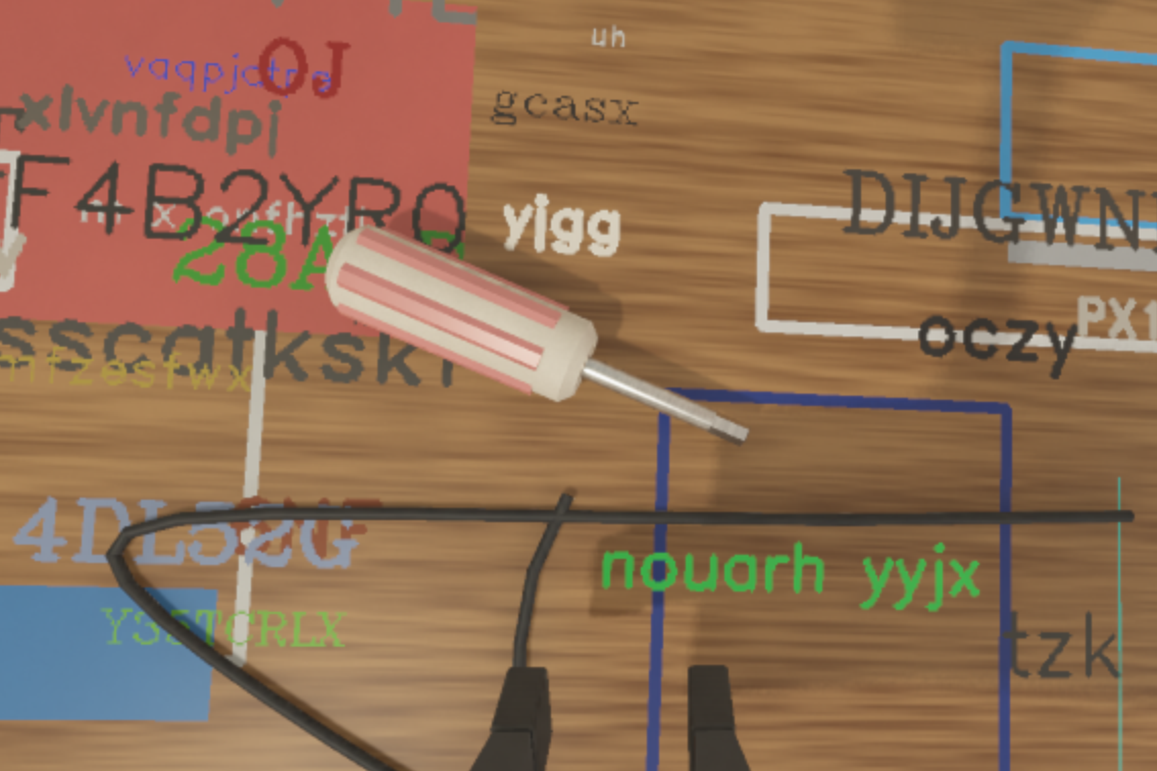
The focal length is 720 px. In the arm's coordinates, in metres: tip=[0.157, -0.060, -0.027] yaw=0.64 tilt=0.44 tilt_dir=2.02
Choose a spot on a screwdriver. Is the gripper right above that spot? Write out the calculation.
Screwdriver: at (488, 325)
Going straight down, the gripper lands at: (614, 650)
Gap right in the picture ≈ -0.031 m
Gap up in the picture ≈ 0.085 m
Picture right, in the arm's axes = (cos(yaw), sin(yaw)) = (cos(0.64), sin(0.64)) = (0.802, 0.597)
Picture up, in the arm's axes = (-sin(yaw), cos(yaw)) = (-0.597, 0.802)
Move = gap right × picture right + gap up × picture up = -0.031 × (0.802, 0.597) + 0.085 × (-0.597, 0.802) = (-0.076, 0.050) m
New position = tip + move = (0.157, -0.060) + (-0.076, 0.050) = (0.081, -0.010) m
Distance to move = √((-0.076)² + 0.050²) = 0.091 m
Lined up (within 0.02 m)? 0.091 ≥ 0.02, so no
